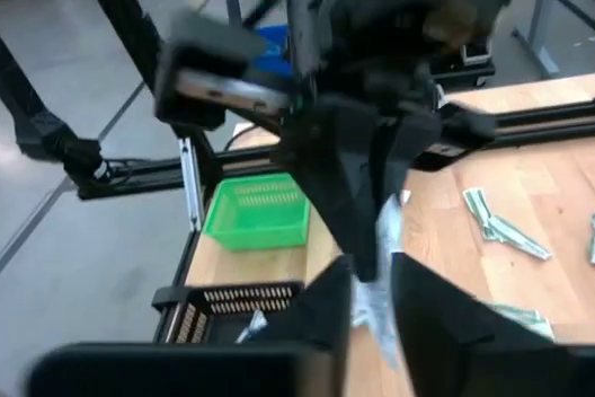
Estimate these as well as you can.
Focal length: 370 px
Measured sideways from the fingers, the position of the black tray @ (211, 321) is 6.8 in left.
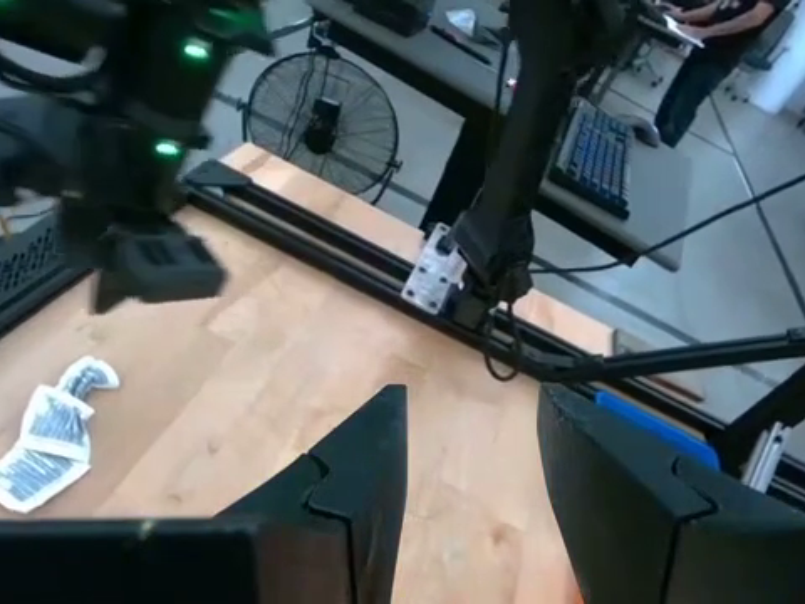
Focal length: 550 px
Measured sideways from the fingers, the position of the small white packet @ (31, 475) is 11.3 in left.
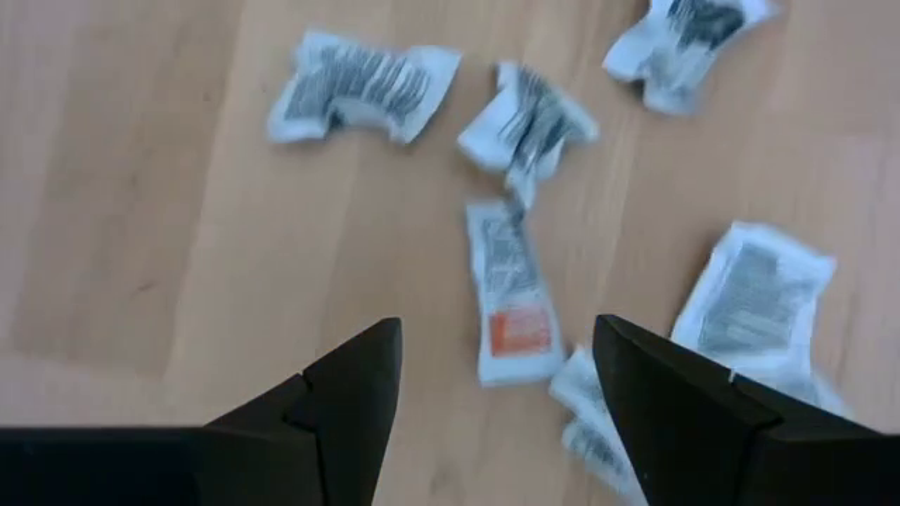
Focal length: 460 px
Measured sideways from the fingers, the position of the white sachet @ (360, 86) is 1.5 in left.
